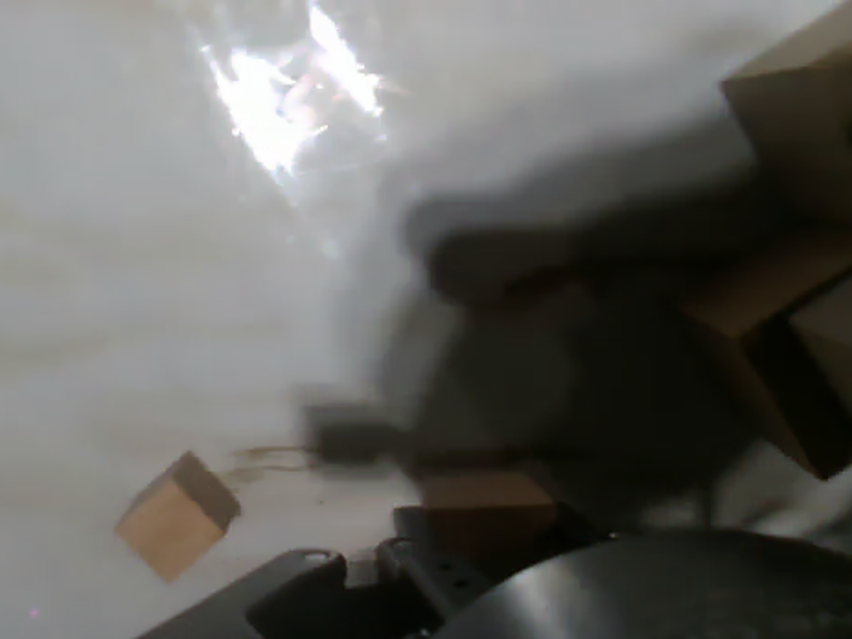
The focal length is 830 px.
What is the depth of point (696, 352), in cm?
31.5
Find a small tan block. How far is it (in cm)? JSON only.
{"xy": [183, 512], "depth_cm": 30.5}
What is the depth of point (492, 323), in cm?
31.5
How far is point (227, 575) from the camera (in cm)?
34.2
